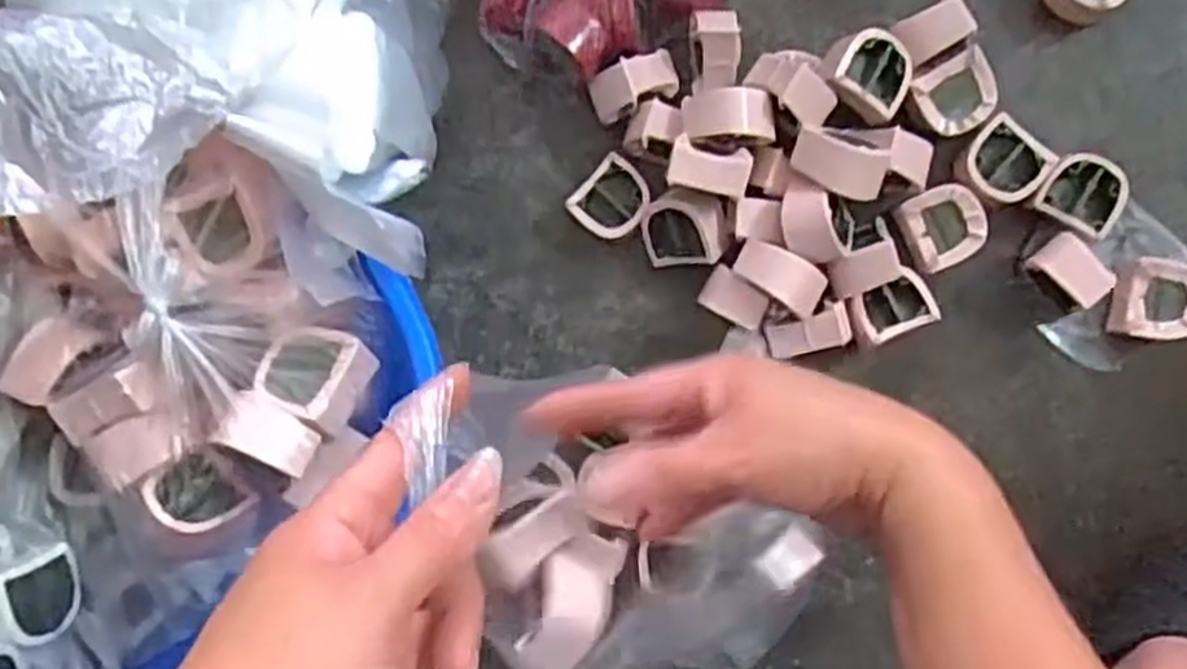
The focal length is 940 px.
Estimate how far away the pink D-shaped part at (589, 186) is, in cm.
58.2
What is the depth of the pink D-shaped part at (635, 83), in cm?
56.6
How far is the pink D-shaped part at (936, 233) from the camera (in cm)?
56.5
